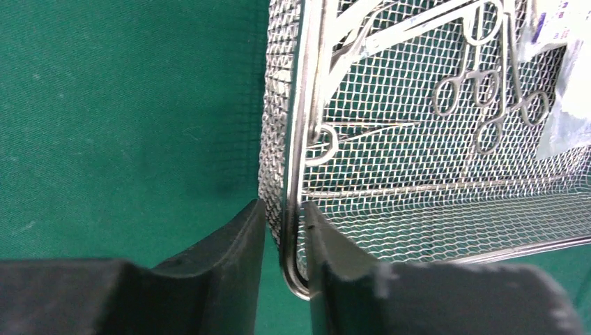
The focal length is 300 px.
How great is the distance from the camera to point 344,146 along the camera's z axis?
0.19 m

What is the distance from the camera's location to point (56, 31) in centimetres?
12.4

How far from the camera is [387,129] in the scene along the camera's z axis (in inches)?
7.33

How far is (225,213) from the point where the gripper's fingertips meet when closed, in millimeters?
49

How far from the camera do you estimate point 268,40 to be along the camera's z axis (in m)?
0.14

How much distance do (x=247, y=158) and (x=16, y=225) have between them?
0.382ft

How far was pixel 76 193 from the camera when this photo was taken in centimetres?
14.8

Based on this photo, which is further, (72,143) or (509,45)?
(509,45)

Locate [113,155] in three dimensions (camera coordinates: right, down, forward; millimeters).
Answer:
(-89, -8, 148)

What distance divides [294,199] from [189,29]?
94 millimetres

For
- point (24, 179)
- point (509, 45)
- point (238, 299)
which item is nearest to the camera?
point (238, 299)

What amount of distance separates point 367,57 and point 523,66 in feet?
0.43

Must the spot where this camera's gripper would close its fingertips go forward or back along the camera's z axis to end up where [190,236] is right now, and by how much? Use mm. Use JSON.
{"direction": "forward", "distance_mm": 29}

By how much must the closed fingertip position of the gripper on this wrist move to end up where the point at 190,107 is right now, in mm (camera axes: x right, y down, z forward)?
(-47, -49, 3)

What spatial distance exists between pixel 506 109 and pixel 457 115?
4.3cm

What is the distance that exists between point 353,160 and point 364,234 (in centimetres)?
4.8

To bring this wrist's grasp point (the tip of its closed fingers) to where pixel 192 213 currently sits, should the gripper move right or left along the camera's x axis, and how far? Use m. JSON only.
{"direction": "left", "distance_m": 0.053}

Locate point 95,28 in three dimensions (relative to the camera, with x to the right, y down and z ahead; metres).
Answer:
(-0.085, -0.061, 0.128)

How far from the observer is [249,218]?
0.11 m

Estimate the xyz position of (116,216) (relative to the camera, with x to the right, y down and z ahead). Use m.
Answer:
(-0.095, 0.024, 0.159)

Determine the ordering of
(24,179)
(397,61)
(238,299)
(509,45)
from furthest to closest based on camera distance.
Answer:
(509,45), (397,61), (24,179), (238,299)

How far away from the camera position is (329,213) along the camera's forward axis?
0.667 ft

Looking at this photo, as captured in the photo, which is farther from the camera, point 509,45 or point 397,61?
point 509,45

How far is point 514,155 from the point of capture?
0.25 metres

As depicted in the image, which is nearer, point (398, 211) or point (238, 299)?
point (238, 299)

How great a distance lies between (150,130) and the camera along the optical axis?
0.493 feet

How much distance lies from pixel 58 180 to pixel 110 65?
0.199ft
